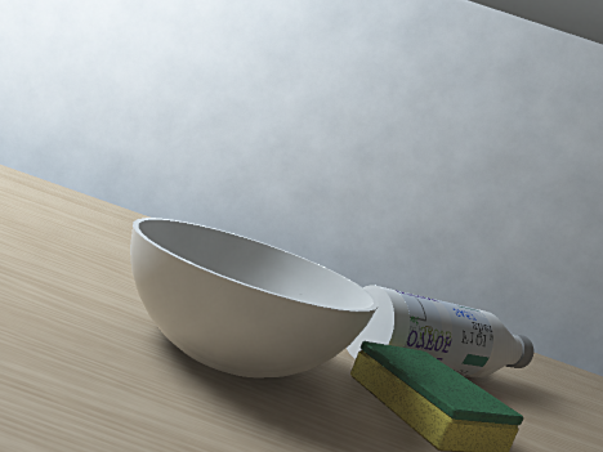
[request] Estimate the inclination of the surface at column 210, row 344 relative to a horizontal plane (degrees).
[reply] 51°
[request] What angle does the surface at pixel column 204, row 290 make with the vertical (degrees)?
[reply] 10°
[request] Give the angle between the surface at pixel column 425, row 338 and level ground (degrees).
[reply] 80°
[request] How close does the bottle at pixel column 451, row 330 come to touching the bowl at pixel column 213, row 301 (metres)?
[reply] 0.043 m
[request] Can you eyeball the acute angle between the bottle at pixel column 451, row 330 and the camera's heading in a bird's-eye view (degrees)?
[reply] 57°
